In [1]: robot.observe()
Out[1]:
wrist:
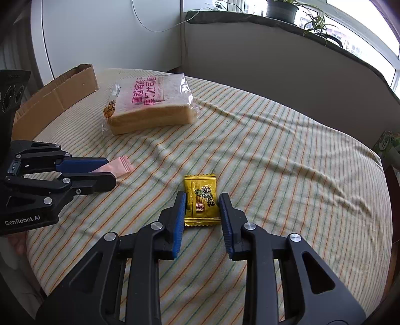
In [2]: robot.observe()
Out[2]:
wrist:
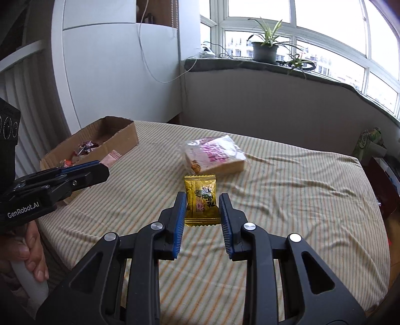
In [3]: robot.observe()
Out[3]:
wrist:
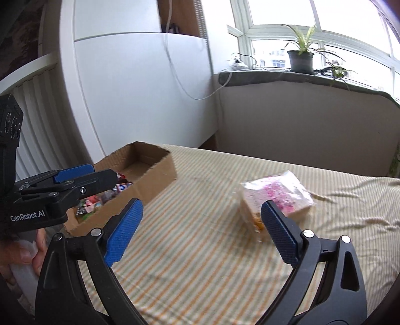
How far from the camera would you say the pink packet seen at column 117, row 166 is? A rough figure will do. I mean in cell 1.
approximately 5 inches
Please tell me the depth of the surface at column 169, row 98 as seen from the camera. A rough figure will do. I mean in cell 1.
approximately 7 inches
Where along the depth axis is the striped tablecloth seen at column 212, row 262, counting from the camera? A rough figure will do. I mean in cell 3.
approximately 6 inches
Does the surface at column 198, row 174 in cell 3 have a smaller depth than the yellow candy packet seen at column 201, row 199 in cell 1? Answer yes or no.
no
